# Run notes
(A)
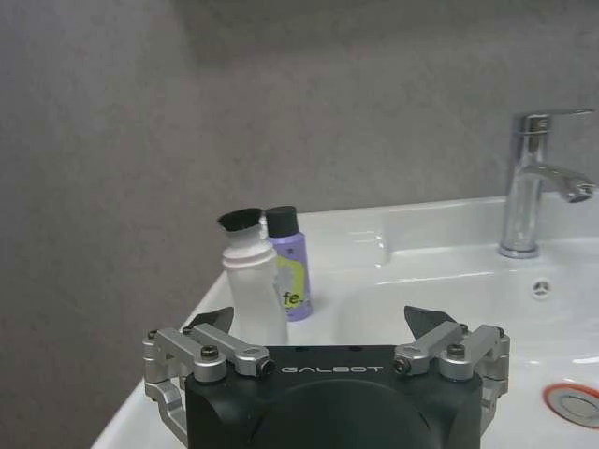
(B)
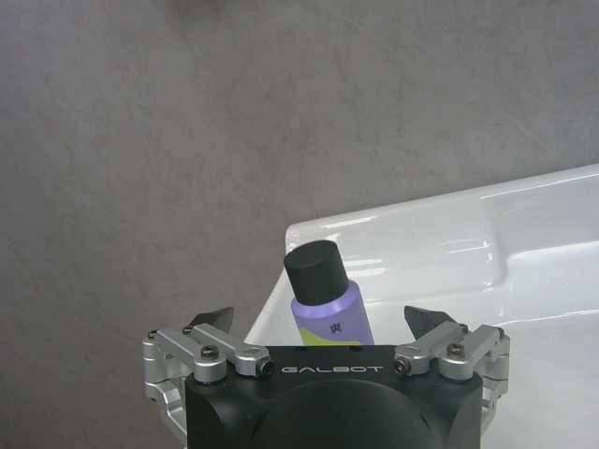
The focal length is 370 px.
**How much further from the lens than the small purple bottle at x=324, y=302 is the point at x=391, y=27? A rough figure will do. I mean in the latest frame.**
106 millimeters.

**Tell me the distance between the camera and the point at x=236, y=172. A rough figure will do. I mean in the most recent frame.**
400 millimeters.

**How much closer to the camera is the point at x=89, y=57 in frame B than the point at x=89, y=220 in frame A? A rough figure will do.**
214 millimeters.

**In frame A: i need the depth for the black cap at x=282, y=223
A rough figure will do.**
367 millimeters.

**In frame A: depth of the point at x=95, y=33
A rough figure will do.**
515 millimeters.

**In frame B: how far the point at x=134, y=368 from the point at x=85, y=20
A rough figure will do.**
494 millimeters.

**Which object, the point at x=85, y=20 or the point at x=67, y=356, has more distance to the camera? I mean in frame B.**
The point at x=67, y=356.

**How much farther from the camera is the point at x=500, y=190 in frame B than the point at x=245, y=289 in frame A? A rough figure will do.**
75 millimeters.

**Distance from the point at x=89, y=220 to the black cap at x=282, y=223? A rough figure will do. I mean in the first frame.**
400 millimeters.

